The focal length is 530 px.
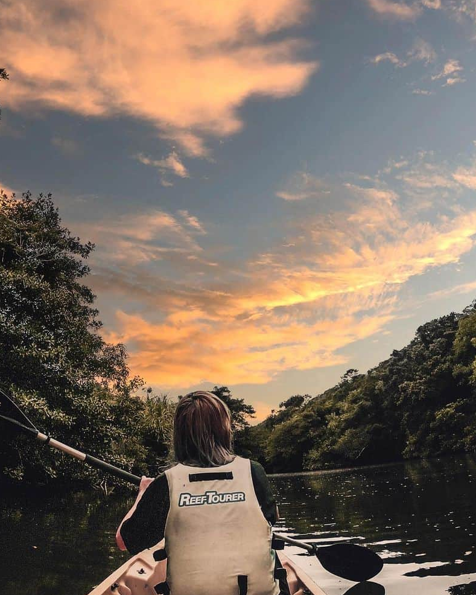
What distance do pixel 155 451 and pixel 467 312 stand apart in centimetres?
3351

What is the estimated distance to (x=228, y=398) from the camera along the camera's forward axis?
68546mm

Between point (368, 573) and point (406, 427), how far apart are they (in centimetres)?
4333

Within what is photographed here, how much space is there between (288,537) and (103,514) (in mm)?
12246

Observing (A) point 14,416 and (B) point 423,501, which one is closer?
(A) point 14,416

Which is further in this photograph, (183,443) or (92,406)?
(92,406)

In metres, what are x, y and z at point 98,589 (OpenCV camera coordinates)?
(-0.95, 2.00, 3.49)

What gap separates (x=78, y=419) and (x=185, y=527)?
595 inches

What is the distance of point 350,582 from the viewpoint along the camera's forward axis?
5922 millimetres

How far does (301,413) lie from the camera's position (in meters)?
66.5

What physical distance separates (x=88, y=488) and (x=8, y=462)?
8105mm

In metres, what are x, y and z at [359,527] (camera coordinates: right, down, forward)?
(2.32, 4.43, 10.13)

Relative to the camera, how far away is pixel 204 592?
2386mm

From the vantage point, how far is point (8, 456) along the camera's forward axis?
50.0 feet

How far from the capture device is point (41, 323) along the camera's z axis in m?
18.2

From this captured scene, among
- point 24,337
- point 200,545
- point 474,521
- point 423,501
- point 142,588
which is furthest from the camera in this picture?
point 24,337

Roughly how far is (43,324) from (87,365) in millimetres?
2493

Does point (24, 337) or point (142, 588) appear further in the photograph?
point (24, 337)

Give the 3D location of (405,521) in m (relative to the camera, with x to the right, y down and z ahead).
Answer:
(3.20, 4.31, 10.19)

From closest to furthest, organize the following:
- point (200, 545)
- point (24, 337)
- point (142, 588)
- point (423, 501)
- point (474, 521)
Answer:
point (200, 545), point (142, 588), point (474, 521), point (423, 501), point (24, 337)

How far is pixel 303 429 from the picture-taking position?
209ft

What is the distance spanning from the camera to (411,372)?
46.0 m

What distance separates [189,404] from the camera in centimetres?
263
